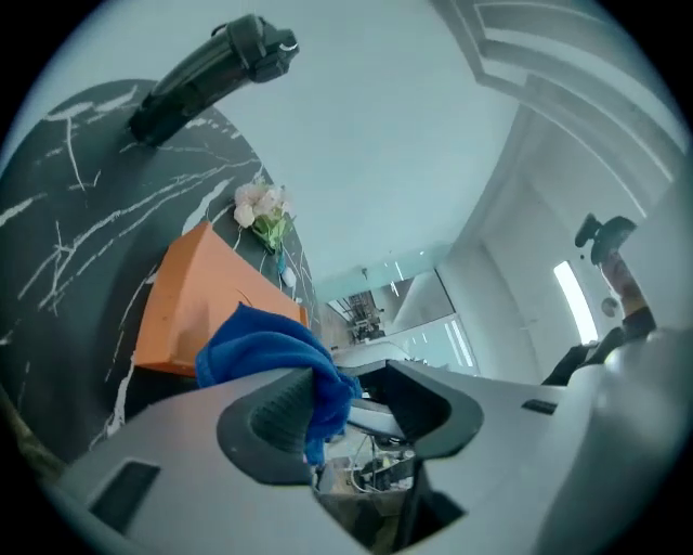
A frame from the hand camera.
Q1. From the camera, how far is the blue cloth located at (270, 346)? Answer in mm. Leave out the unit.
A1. 93

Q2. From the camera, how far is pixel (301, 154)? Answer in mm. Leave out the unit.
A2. 799

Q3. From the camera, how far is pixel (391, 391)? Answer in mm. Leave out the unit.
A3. 97

